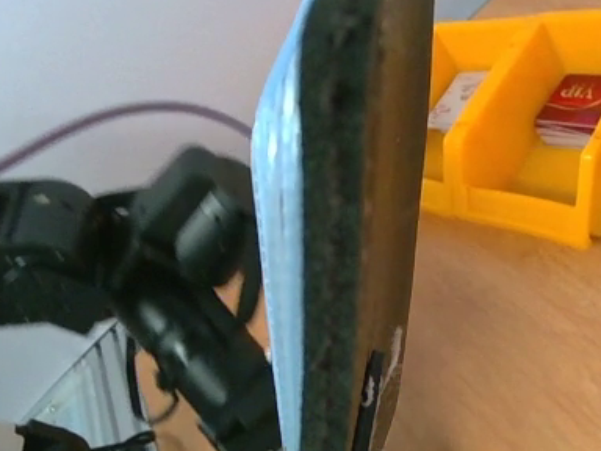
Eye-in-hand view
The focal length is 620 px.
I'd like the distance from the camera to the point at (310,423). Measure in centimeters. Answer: About 6.2 cm
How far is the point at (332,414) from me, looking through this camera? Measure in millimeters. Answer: About 61 mm
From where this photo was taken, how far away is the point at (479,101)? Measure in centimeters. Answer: About 49.3 cm
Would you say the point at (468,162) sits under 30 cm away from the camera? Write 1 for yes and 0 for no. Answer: 0
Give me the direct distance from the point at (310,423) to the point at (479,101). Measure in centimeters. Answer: About 47.0 cm
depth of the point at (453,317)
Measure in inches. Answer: About 18.9 in
